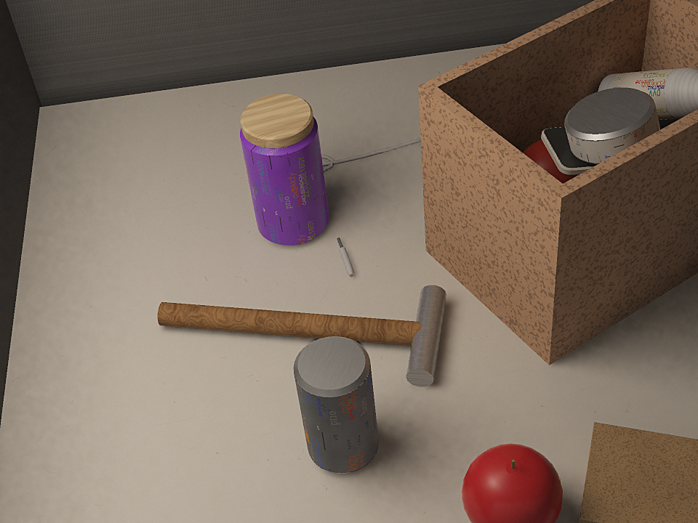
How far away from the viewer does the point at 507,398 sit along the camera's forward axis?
107.0cm

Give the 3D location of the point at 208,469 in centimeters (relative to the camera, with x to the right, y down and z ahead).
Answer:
(-13.0, 19.2, 104.1)

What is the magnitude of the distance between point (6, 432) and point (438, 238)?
0.472m

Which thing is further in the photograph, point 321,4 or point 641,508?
point 321,4

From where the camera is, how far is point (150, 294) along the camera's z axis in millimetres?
1204

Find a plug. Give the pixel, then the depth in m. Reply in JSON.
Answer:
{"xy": [345, 258], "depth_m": 1.207}

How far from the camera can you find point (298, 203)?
1.190m

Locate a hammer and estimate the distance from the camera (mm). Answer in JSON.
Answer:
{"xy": [329, 325], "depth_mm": 1121}

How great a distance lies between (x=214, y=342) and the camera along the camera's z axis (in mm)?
1149

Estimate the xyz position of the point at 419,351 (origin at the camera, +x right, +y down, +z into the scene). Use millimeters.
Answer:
(68, 86, 1085)

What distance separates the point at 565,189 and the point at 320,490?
0.345 m

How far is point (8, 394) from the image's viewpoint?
112.3 centimetres

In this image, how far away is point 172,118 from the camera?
141.4 centimetres

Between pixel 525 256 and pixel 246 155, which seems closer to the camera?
pixel 525 256

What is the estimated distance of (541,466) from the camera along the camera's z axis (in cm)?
93.0

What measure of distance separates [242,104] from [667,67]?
524 mm

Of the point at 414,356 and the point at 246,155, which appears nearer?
the point at 414,356

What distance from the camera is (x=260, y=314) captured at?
1.136 m

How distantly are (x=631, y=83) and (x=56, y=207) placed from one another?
0.661 meters
